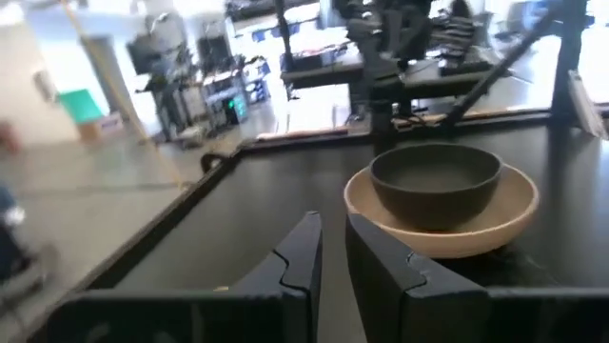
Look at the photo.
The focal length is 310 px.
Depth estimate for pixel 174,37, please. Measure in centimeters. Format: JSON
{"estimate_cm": 493.9}
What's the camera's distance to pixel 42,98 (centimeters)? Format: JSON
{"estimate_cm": 523.3}
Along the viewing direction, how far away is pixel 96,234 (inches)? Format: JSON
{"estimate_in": 105.4}
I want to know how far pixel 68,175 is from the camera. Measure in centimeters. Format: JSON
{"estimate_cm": 453.4}
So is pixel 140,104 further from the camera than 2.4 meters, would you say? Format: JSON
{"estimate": true}
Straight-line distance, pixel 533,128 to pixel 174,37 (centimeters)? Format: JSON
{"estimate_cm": 546.2}
